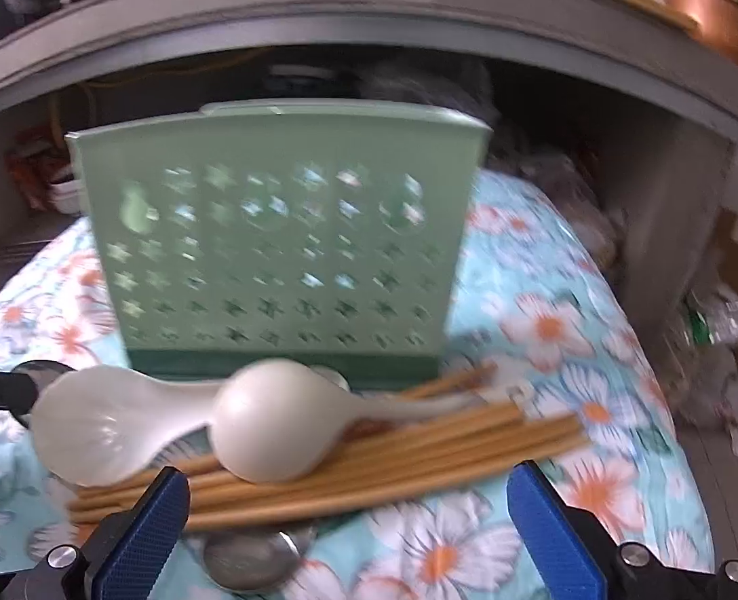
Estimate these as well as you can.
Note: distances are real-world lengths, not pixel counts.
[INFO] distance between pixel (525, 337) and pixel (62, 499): 281 millimeters
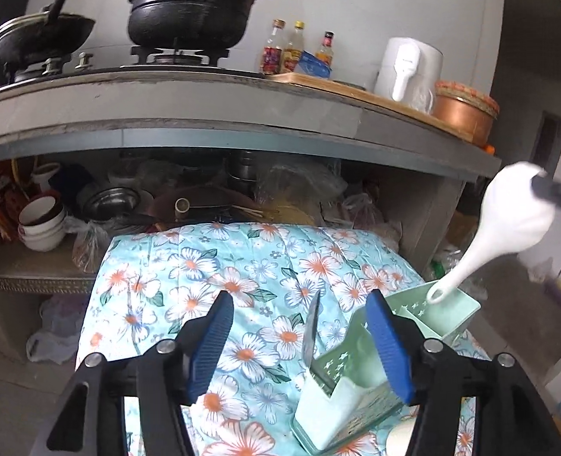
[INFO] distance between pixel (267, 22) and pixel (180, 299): 874 millimeters
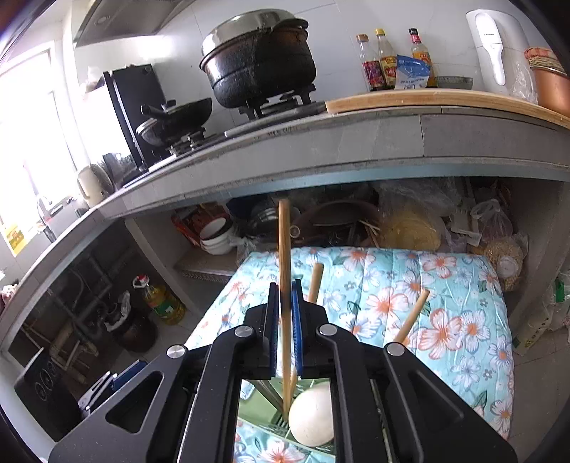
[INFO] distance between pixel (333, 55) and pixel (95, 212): 1173 millimeters
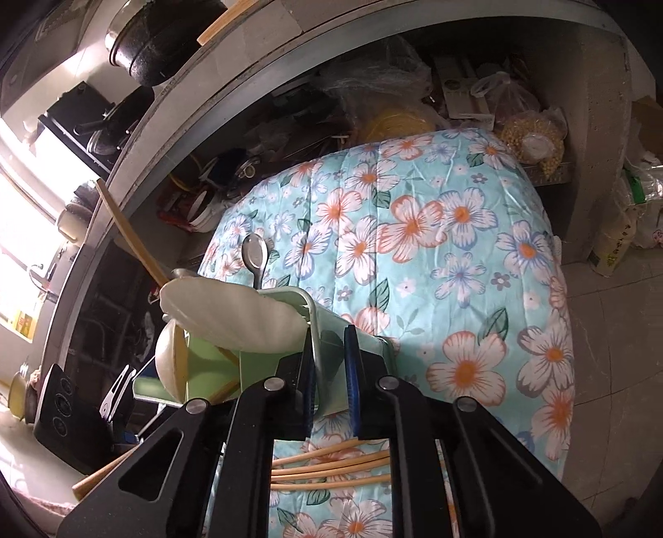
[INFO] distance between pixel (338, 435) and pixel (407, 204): 238 millimeters
